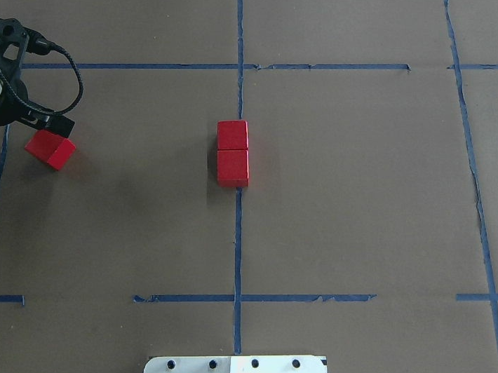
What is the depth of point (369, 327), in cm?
74.3
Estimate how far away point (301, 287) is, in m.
0.76
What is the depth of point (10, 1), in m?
0.94
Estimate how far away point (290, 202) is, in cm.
80.7
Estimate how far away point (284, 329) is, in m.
0.74
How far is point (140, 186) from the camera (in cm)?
81.9
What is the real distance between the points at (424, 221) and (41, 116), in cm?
60.8
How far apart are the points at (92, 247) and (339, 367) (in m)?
0.42
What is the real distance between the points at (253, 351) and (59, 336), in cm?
29.1
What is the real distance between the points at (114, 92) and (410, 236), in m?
0.56
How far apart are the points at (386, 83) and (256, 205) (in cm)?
32.7
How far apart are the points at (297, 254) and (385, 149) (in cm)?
23.7
